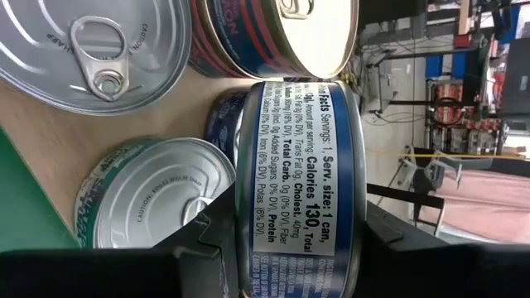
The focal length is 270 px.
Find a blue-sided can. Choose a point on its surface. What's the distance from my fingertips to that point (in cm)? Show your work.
Where the fingertips would meet: pixel (290, 194), depth ≈ 10.9 cm
Blue-sided can: pixel (298, 166), depth ≈ 7.7 cm
Forward = object depth − fingertip depth = 7.7 − 10.9 = -3.2 cm
Right of the fingertips ≈ -0.1 cm
Down from the fingertips ≈ -1.3 cm
Distance = √(forward² + right² + down²) = √((-3.2)² + (-0.1)² + (-1.3)²) = 3.5 cm
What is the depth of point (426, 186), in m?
4.491
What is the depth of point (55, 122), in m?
0.122
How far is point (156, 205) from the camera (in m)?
0.132
